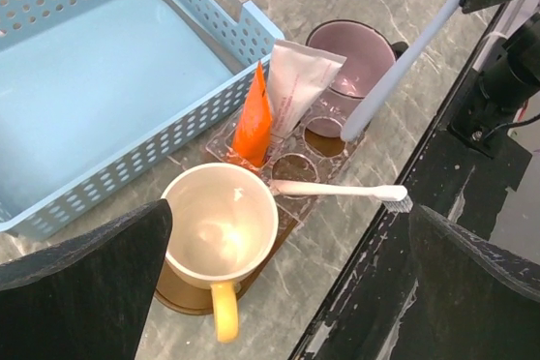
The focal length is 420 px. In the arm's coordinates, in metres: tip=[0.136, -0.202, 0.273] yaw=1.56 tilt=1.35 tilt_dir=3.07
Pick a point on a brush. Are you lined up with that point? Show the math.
Brush: at (393, 195)
Spot straight below the gripper: (243, 281)
Error right in the image ≈ 0.078 m
Error up in the image ≈ 0.043 m
Image right, in the arm's axes = (cos(yaw), sin(yaw)) = (cos(1.56), sin(1.56)) = (0.011, 1.000)
Image up, in the arm's axes = (-sin(yaw), cos(yaw)) = (-1.000, 0.011)
Move = error right × image right + error up × image up = 0.078 × (0.011, 1.000) + 0.043 × (-1.000, 0.011) = (-0.042, 0.078) m
New position = tip + move = (0.136, -0.202) + (-0.042, 0.078) = (0.094, -0.124) m
Length of the move = √((-0.042)² + 0.078²) = 0.089 m
Lined up (within 0.02 m)? 0.089 ≥ 0.02, so no
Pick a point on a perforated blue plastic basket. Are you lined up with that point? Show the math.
Perforated blue plastic basket: at (63, 81)
Spot straight below the gripper: (243, 281)
Error right in the image ≈ -0.185 m
Error up in the image ≈ 0.209 m
Image right, in the arm's axes = (cos(yaw), sin(yaw)) = (cos(1.56), sin(1.56)) = (0.011, 1.000)
Image up, in the arm's axes = (-sin(yaw), cos(yaw)) = (-1.000, 0.011)
Move = error right × image right + error up × image up = -0.185 × (0.011, 1.000) + 0.209 × (-1.000, 0.011) = (-0.211, -0.183) m
New position = tip + move = (0.136, -0.202) + (-0.211, -0.183) = (-0.075, -0.385) m
Length of the move = √((-0.211)² + (-0.183)²) = 0.279 m
Lined up (within 0.02 m)? 0.279 ≥ 0.02, so no
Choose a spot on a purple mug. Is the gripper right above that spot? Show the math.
Purple mug: at (345, 38)
Spot straight below the gripper: (243, 281)
Error right in the image ≈ 0.082 m
Error up in the image ≈ 0.241 m
Image right, in the arm's axes = (cos(yaw), sin(yaw)) = (cos(1.56), sin(1.56)) = (0.011, 1.000)
Image up, in the arm's axes = (-sin(yaw), cos(yaw)) = (-1.000, 0.011)
Move = error right × image right + error up × image up = 0.082 × (0.011, 1.000) + 0.241 × (-1.000, 0.011) = (-0.240, 0.085) m
New position = tip + move = (0.136, -0.202) + (-0.240, 0.085) = (-0.104, -0.117) m
Length of the move = √((-0.240)² + 0.085²) = 0.255 m
Lined up (within 0.02 m)? 0.255 ≥ 0.02, so no
